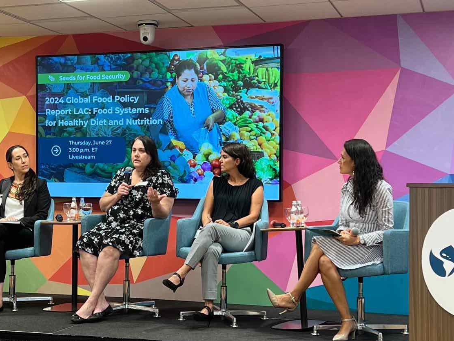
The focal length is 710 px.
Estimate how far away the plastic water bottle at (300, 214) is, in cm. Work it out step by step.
Endpoints: (300, 200), (299, 226)
Physical size: about 17.0 cm
Apparent size = sqrt((300 - 299)^2 + (226 - 200)^2) = 26 px
Depth = focal length * physical size / apparent size = 710 * 17.0 / 26 = 464.2 cm
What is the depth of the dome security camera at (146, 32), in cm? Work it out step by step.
Endpoints: (147, 19), (147, 44)
Physical size: about 21.4 cm
Apparent size = 44 - 19 = 25 px
Depth = focal length * physical size / apparent size = 710 * 21.4 / 25 = 607.8 cm
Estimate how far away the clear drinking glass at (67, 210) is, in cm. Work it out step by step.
Endpoints: (67, 202), (66, 220)
Physical size: about 13.9 cm
Apparent size = sqrt((67 - 66)^2 + (220 - 202)^2) = 18 px
Depth = focal length * physical size / apparent size = 710 * 13.9 / 18 = 548.3 cm
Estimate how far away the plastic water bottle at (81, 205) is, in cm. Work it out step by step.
Endpoints: (81, 197), (81, 216)
Physical size: about 15.4 cm
Apparent size = 216 - 197 = 19 px
Depth = focal length * physical size / apparent size = 710 * 15.4 / 19 = 575.5 cm
